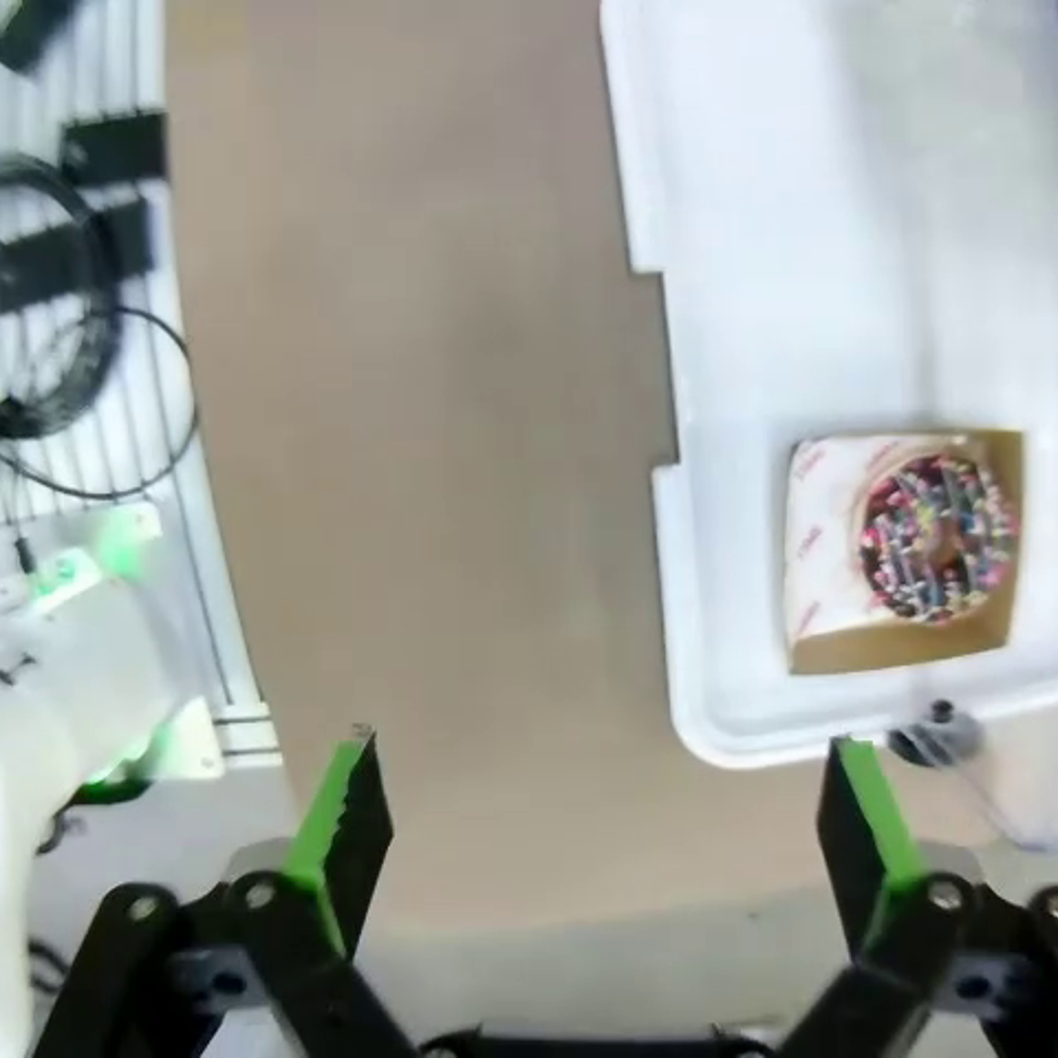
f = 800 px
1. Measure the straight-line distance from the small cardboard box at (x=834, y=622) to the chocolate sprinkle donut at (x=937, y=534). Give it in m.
0.078
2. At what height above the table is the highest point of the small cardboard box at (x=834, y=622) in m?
0.040
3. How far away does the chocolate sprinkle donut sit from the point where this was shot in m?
0.394
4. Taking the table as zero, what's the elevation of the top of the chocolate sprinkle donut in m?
0.048
